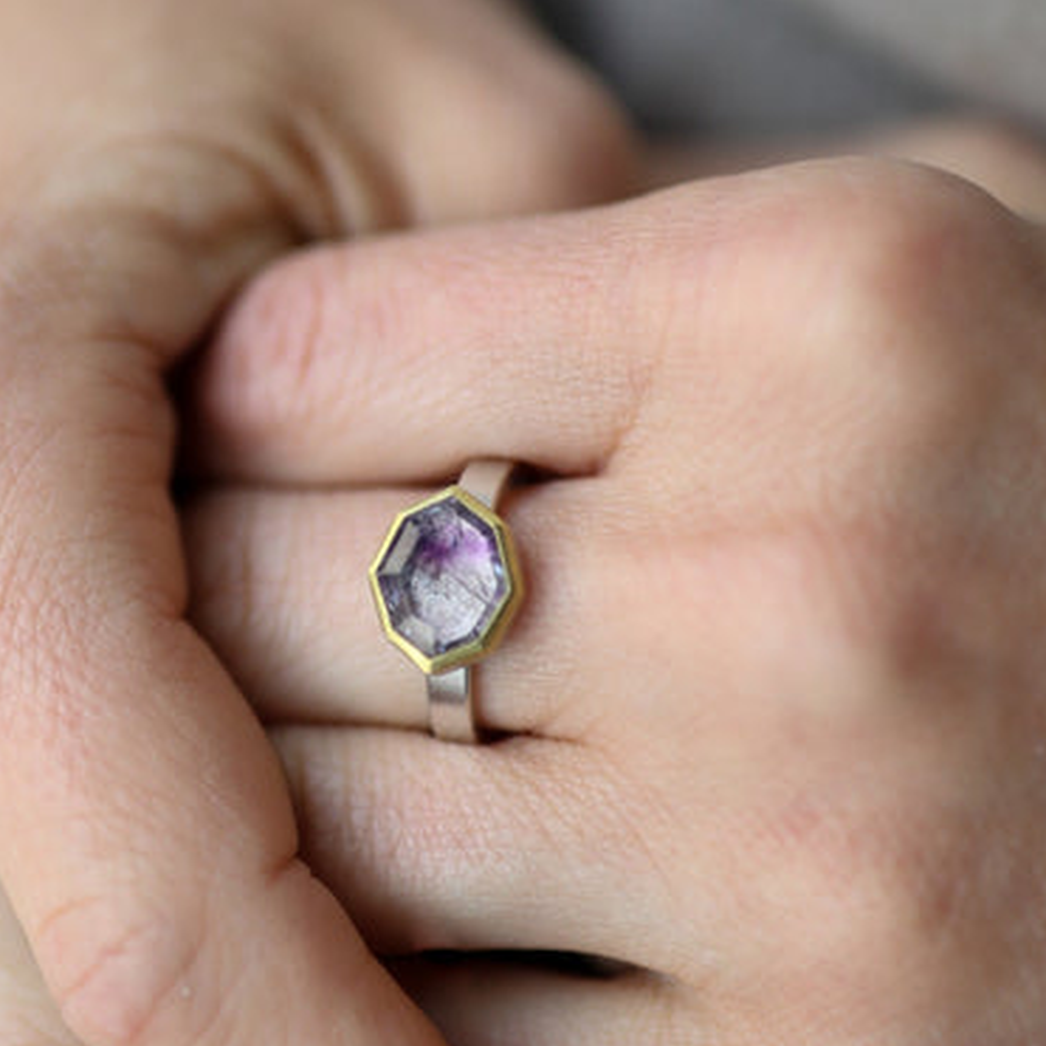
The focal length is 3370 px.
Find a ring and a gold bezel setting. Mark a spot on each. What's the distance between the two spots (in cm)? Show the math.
Ring: pixel (452, 590), depth ≈ 23.3 cm
Gold bezel setting: pixel (500, 565), depth ≈ 23.1 cm
Gap across the image ≈ 0.4 cm
Depth gap = 23.3 - 23.1 = 0.2 cm
Distance = √(gap across the image² + depth gap²) = √(0.4² + 0.2²) = 0.4 cm
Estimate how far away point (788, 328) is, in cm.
22.3
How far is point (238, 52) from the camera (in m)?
0.265
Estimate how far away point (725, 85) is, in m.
0.302
